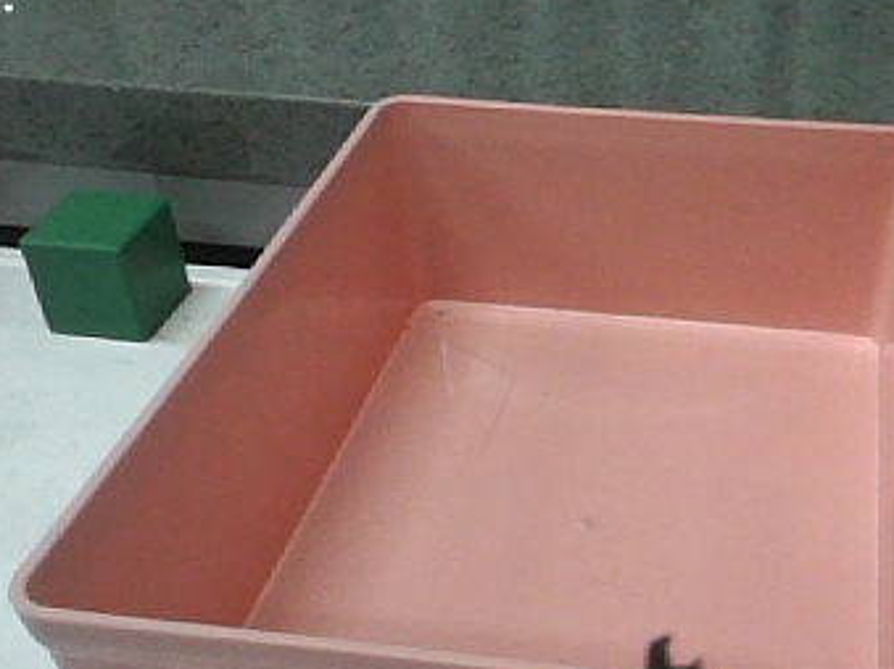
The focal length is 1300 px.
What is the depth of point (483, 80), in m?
0.602
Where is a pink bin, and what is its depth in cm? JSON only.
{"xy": [565, 388], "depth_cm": 56.4}
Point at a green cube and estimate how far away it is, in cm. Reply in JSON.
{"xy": [104, 256], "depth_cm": 57.2}
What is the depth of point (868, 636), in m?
0.452
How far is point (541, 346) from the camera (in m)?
0.589
